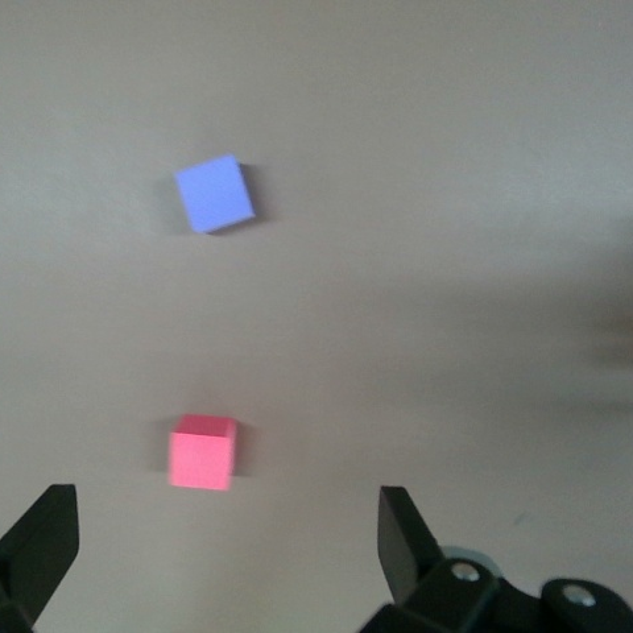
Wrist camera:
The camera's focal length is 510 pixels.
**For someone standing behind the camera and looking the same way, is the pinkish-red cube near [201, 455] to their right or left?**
Left

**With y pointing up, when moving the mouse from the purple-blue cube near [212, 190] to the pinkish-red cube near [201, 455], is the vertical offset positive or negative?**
Negative

